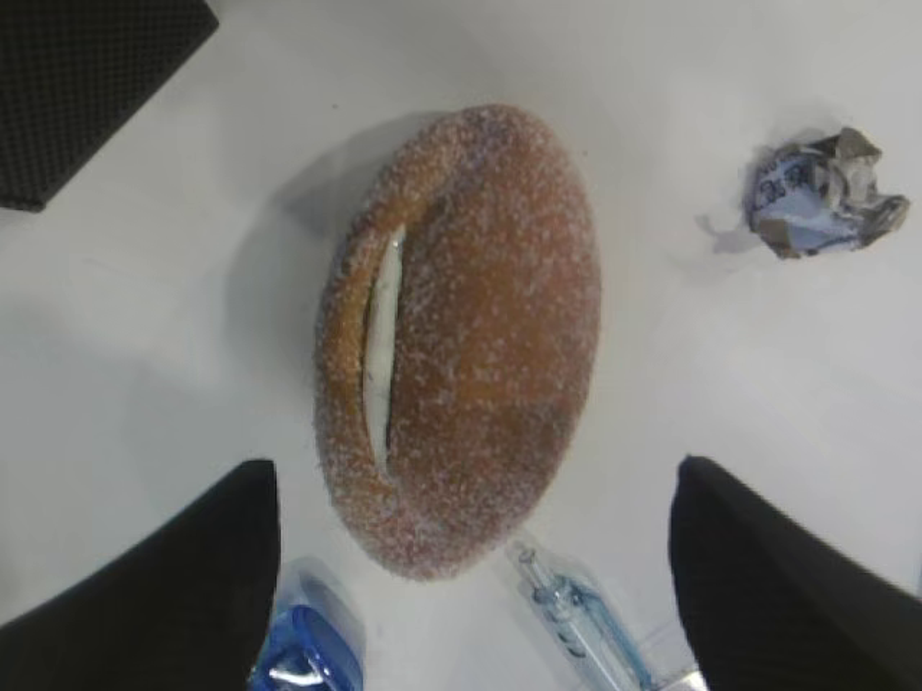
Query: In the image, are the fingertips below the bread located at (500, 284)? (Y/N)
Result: Y.
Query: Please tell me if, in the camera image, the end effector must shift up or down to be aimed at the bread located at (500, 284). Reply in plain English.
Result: Looks like up.
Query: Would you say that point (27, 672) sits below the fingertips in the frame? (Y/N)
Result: Y.
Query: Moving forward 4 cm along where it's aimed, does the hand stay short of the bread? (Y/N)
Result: N
